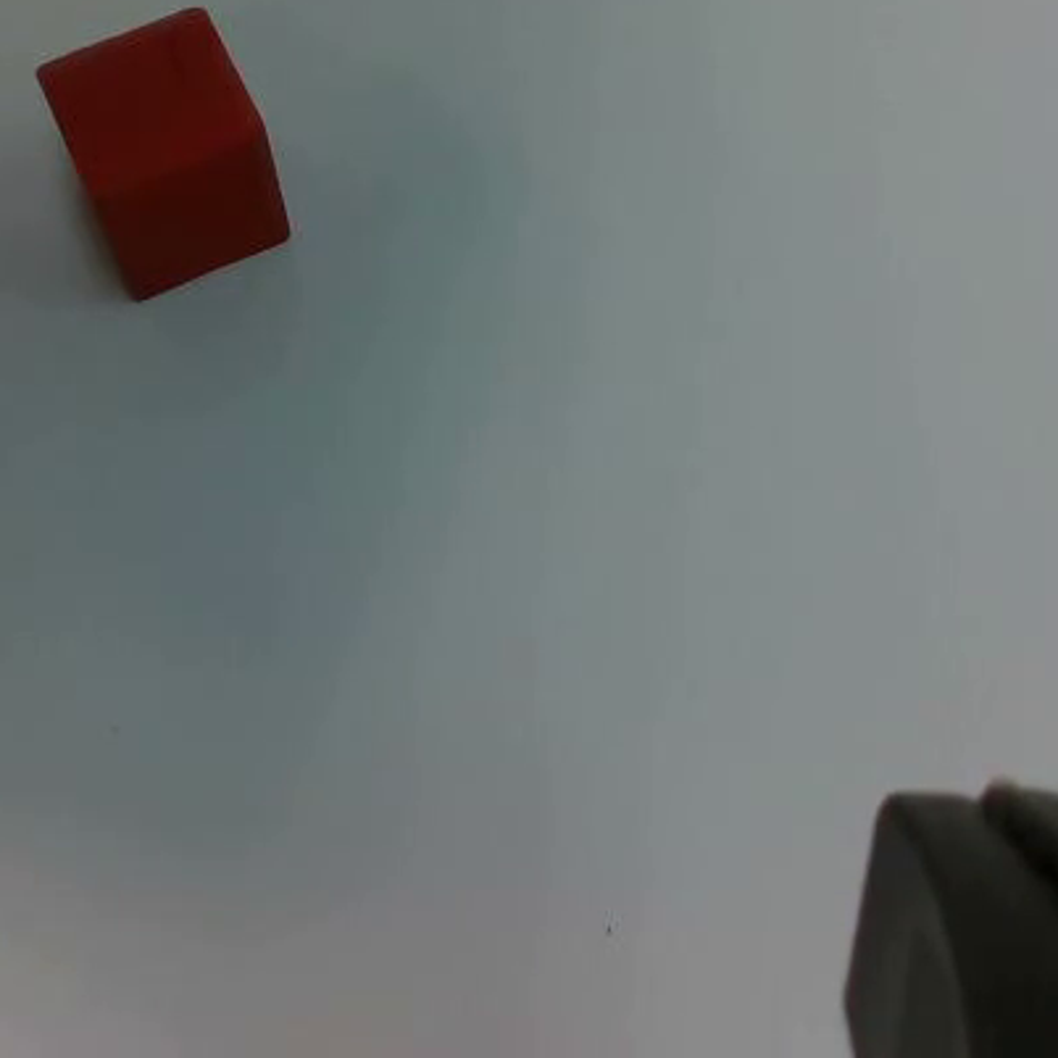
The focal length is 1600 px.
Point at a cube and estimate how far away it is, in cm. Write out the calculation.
Pixel: (156, 117)
Edge pixels: (123, 35), (218, 266)
Size in pixels = √((218 − 123)² + (266 − 35)²) = 250 px
Actual size ≈ 6.7 cm
Depth = focal length × actual size / size in pixels = 1600 × 6.7 / 250 = 42.9 cm
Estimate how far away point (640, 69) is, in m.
0.477
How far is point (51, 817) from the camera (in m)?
0.386
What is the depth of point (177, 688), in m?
0.399
